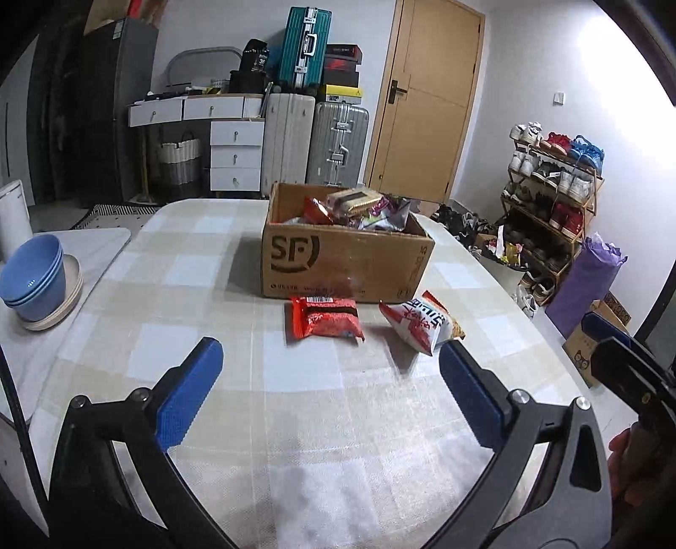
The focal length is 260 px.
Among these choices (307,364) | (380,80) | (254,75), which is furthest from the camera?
(380,80)

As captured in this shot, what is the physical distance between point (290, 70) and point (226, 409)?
2070mm

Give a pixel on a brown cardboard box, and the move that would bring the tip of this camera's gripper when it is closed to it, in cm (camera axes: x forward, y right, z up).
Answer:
(347,262), offset (17.6, 1.4, 4.2)

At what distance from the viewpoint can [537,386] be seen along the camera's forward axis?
9.69 inches

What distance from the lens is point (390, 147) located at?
2.455 m

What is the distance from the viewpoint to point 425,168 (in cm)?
265.4

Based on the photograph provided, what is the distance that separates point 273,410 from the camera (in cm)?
20.3

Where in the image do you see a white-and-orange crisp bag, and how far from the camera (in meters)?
[421, 324], 0.268 meters

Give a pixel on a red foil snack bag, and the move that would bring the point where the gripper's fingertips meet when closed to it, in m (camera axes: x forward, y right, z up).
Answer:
(325,322), offset (0.156, -0.010, -0.025)

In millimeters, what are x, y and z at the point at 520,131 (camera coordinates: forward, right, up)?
(1403, 1420, 1053)

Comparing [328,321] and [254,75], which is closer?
[328,321]

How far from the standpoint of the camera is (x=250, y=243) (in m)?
0.421

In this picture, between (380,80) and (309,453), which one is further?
(380,80)

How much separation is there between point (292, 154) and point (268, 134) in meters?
0.237

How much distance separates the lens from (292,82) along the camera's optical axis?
5.089ft

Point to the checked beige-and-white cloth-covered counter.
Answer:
(211, 270)

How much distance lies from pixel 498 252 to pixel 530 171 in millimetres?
876

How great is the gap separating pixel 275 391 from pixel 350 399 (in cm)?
7.1

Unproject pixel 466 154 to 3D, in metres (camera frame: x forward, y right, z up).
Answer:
(2.634, 1.588, 1.379)

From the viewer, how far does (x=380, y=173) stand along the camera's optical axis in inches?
102.51

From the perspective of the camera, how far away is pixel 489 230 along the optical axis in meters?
1.833
